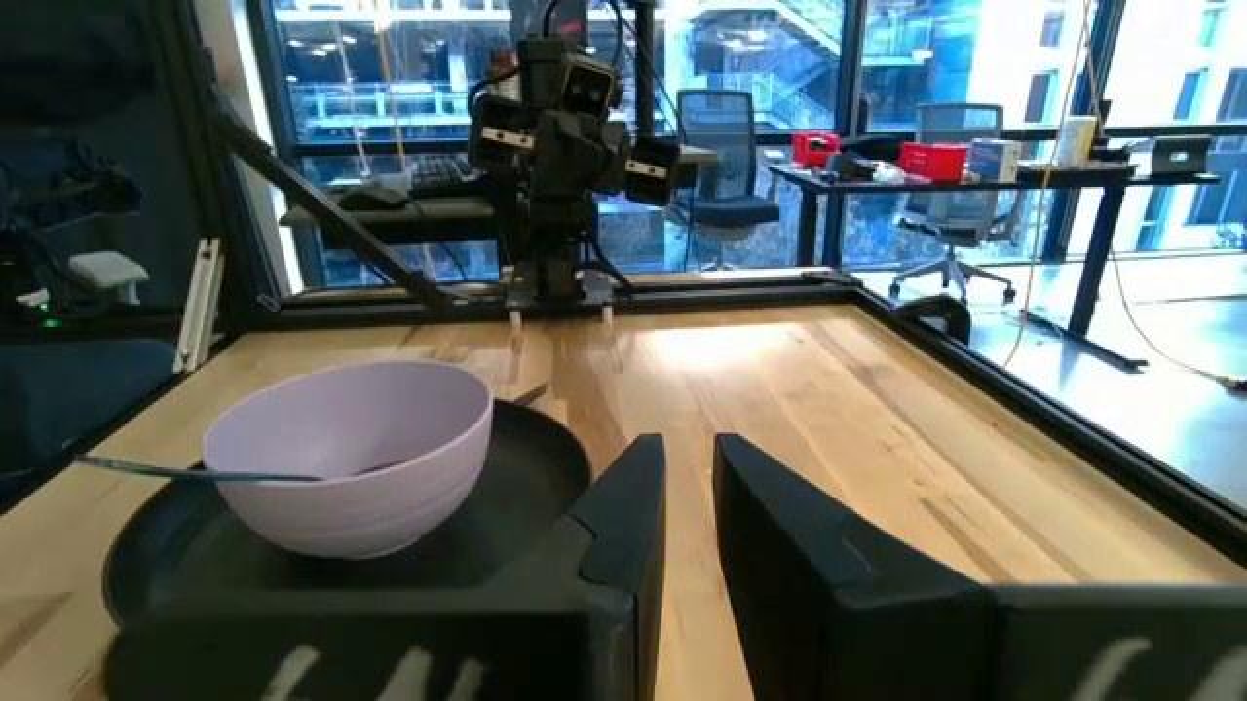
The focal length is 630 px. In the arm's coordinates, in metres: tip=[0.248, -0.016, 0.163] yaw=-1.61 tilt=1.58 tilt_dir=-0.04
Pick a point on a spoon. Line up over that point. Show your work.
Spoon: pixel (197, 476)
Going straight down, the gripper lands: below the image
Offset right in the image: about -0.209 m
Offset up in the image: about 0.151 m
Image right, in the arm's axes = (cos(yaw), sin(yaw)) = (cos(-1.61), sin(-1.61)) = (-0.039, -0.999)
Image up, in the arm's axes = (-sin(yaw), cos(yaw)) = (0.999, -0.039)
Move = offset right * image right + offset up * image up = -0.209 * (-0.039, -0.999) + 0.151 * (0.999, -0.039) = (0.159, 0.203) m
New position = tip + move = (0.248, -0.016) + (0.159, 0.203) = (0.407, 0.187) m
Distance to move = sqrt(0.159^2 + 0.203^2) = 0.258 m
Lined up before moving (within 0.02 m)? 0.258 >= 0.02, so no
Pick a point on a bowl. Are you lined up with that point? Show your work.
Bowl: pixel (357, 417)
Going straight down, the gripper lands: below the image
Offset right in the image: about -0.190 m
Offset up in the image: about 0.270 m
Image right, in the arm's axes = (cos(yaw), sin(yaw)) = (cos(-1.61), sin(-1.61)) = (-0.039, -0.999)
Image up, in the arm's axes = (-sin(yaw), cos(yaw)) = (0.999, -0.039)
Move = offset right * image right + offset up * image up = -0.190 * (-0.039, -0.999) + 0.270 * (0.999, -0.039) = (0.277, 0.179) m
New position = tip + move = (0.248, -0.016) + (0.277, 0.179) = (0.525, 0.163) m
Distance to move = sqrt(0.277^2 + 0.179^2) = 0.330 m
Lined up (within 0.02 m)? 0.330 >= 0.02, so no
